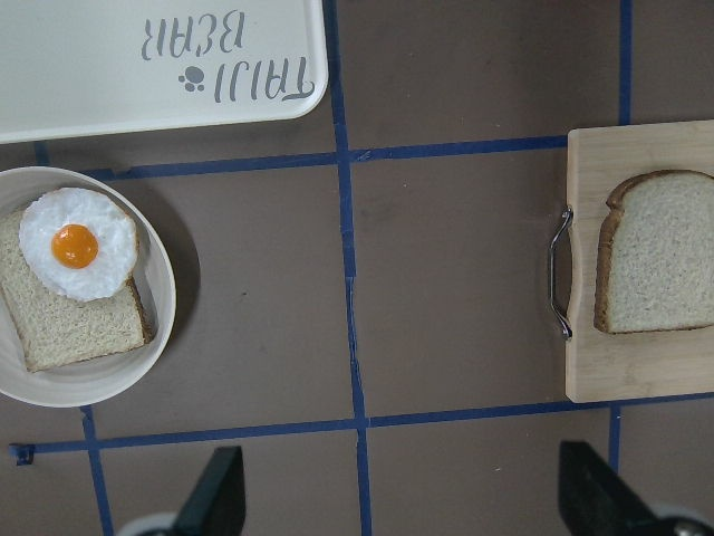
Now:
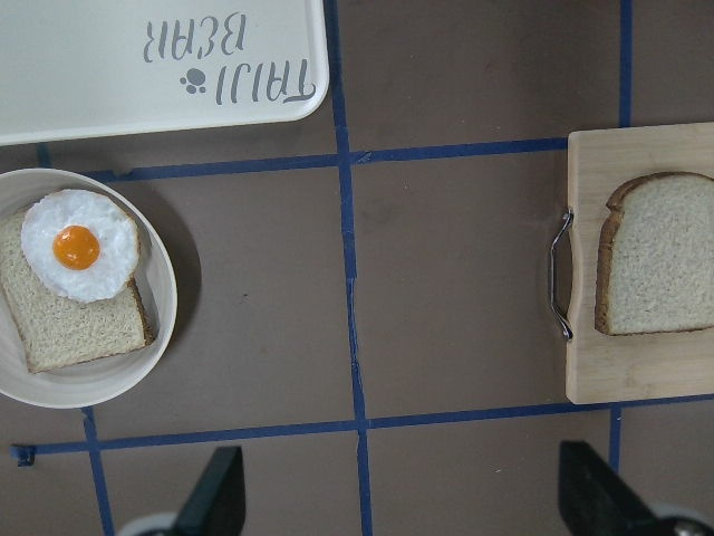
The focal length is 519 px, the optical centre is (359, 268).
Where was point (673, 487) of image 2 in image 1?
[673, 485]
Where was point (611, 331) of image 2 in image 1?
[611, 329]
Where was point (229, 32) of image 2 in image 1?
[227, 30]
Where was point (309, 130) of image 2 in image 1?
[308, 128]
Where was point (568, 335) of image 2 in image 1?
[567, 334]
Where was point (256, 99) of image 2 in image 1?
[254, 97]
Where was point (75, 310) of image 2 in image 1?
[73, 309]
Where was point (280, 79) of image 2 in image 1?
[279, 77]
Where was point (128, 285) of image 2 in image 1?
[127, 284]
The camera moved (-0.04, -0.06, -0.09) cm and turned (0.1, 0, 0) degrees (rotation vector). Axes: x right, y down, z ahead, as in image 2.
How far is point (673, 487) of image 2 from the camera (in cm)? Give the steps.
Match in image 1: (673, 485)
Lens distortion: small
Without the rotation = (673, 485) rotated by (-0.1, 0, 0) degrees = (673, 486)
Parallax in y = 486 - 487 = -1 px, too small to triangulate
Depth ≈ 49.6 cm
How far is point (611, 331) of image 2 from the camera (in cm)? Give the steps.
Match in image 1: (611, 329)
Lens distortion: small
Without the rotation = (611, 329) rotated by (-0.1, 0, 0) degrees = (611, 330)
Parallax in y = 330 - 331 = -1 px, too small to triangulate
Depth ≈ 43.6 cm
